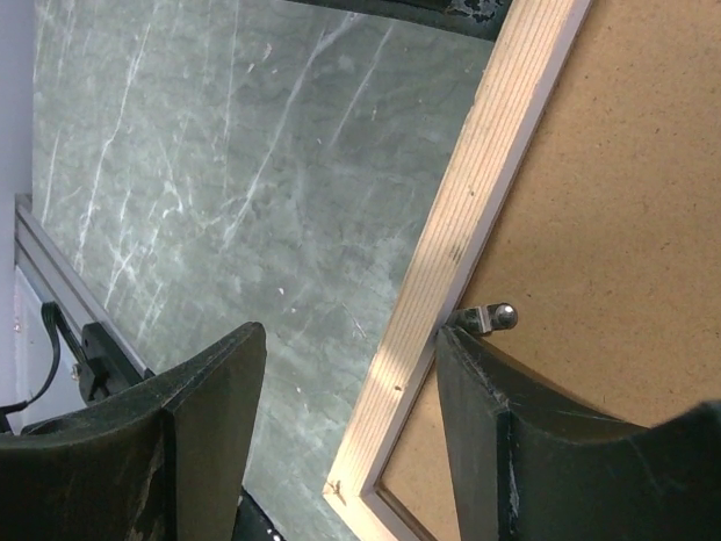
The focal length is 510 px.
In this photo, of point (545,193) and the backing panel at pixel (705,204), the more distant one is point (545,193).
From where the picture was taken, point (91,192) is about 36.5 cm away.
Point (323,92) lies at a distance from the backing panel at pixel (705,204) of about 13.6 cm.
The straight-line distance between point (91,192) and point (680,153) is 37.0 cm.
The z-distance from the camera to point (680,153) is 10.6 cm.
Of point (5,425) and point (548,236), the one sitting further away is point (5,425).
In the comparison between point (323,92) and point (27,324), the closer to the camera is point (323,92).
